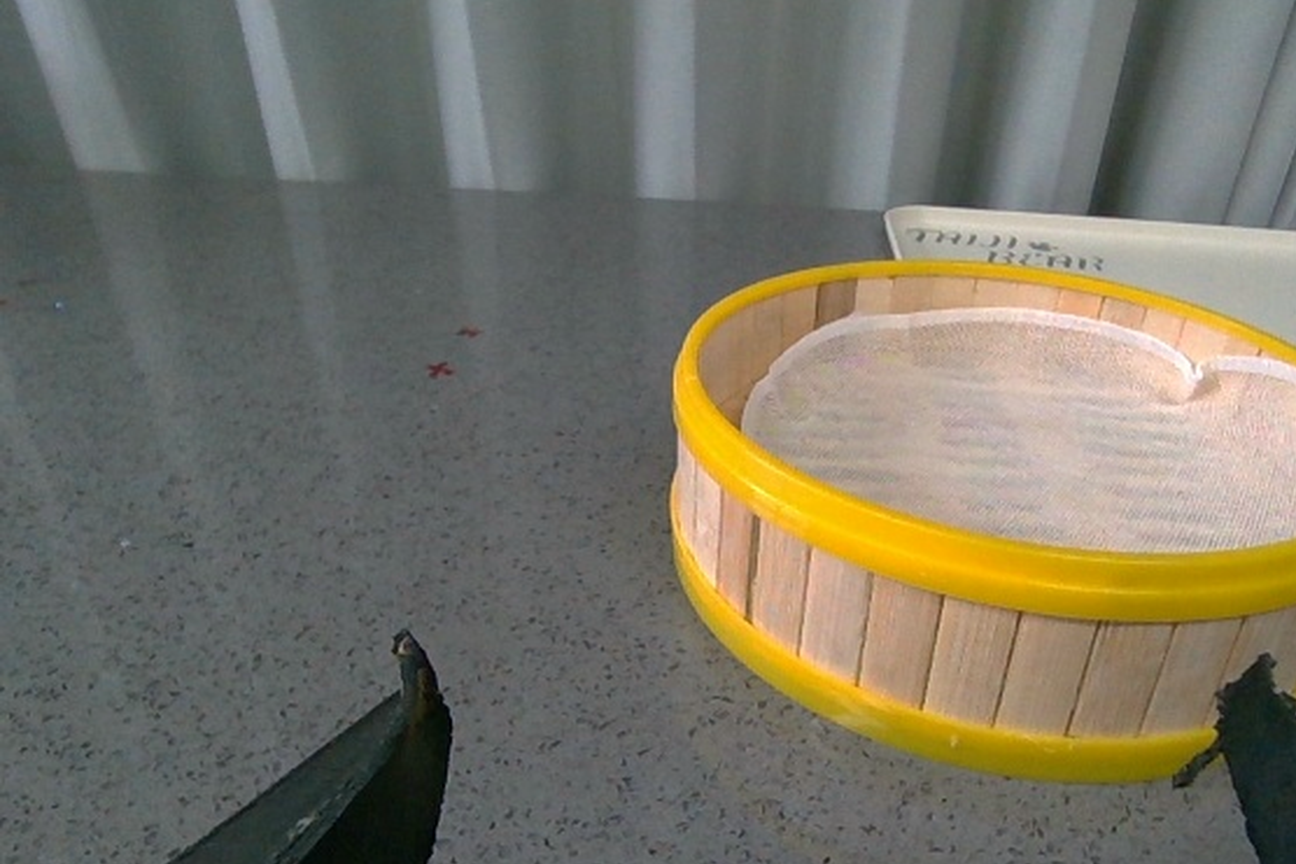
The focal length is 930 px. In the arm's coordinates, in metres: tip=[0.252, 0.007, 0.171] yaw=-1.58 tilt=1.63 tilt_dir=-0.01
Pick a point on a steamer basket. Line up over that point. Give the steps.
Steamer basket: at (970, 650)
Spot straight below the gripper: below the image
Gap right in the image ≈ 0.046 m
Gap up in the image ≈ 0.100 m
Image right, in the arm's axes = (cos(yaw), sin(yaw)) = (cos(-1.58), sin(-1.58)) = (-0.009, -1.000)
Image up, in the arm's axes = (-sin(yaw), cos(yaw)) = (1.000, -0.009)
Move = gap right × image right + gap up × image up = 0.046 × (-0.009, -1.000) + 0.100 × (1.000, -0.009) = (0.100, -0.047) m
New position = tip + move = (0.252, 0.007) + (0.100, -0.047) = (0.352, -0.040) m
Length of the move = √(0.100² + (-0.047)²) = 0.110 m
Lined up before moving (within 0.02 m)? 0.110 ≥ 0.02, so no
